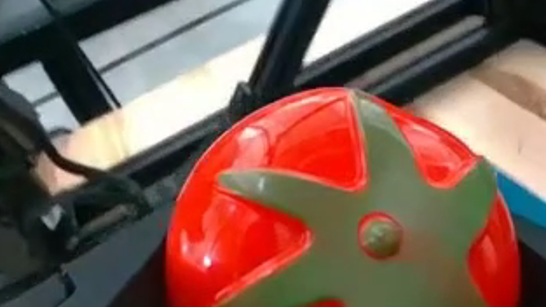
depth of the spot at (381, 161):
8.2 cm.
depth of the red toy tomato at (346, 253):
7.6 cm.
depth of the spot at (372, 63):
46.3 cm.
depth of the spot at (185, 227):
8.4 cm.
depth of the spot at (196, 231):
8.2 cm.
